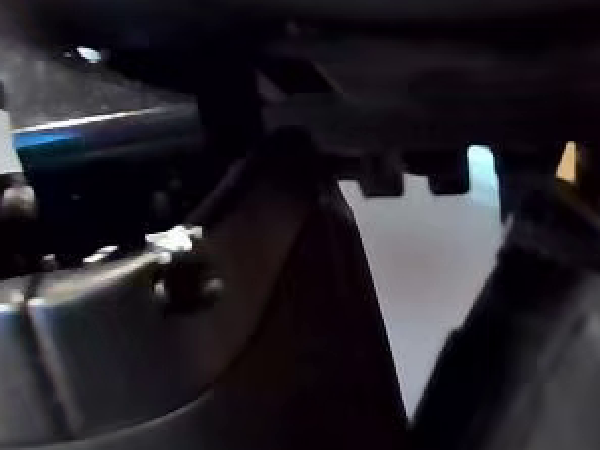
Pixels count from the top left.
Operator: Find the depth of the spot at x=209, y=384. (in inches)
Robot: 2.4 in
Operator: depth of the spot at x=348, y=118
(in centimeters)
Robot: 7.9 cm
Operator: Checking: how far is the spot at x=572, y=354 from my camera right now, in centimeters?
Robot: 7.9 cm
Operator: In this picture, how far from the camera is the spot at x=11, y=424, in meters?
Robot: 0.064 m
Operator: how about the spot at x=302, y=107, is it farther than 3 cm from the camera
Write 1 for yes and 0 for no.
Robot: 1
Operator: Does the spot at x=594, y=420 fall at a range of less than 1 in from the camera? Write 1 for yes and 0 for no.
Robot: 0
